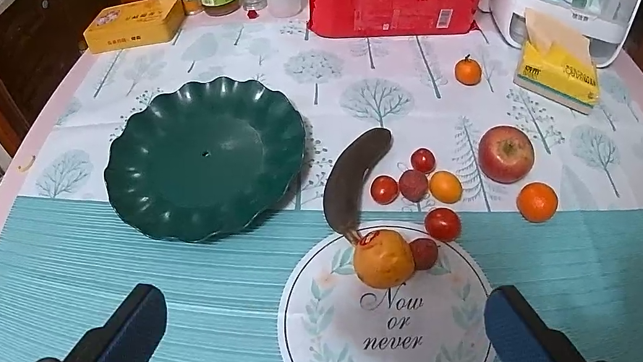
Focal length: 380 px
- Suppose the robot spins its wrist half a turn around the camera's viewing axis. Would the smaller mandarin at (467,70) then appear right or left of the worktop at (632,145)?
- right
- If you kept only the pixel columns with index below width / 2, would the apple at (506,152) still be visible?
- no
- Suppose you trimmed away the left half of the picture. Would most of the apple at (506,152) remain?
- yes
- Which direction word would guide someone correctly about where the smaller mandarin at (467,70) is relative to the worktop at (632,145), right or left?
- left
- Which half of a non-mirrored copy of this photo contains the green plate at (175,207), left or right?
- left
- Pulling the green plate at (175,207) toward the side edge of the photo it's closest to: right or left?
- left
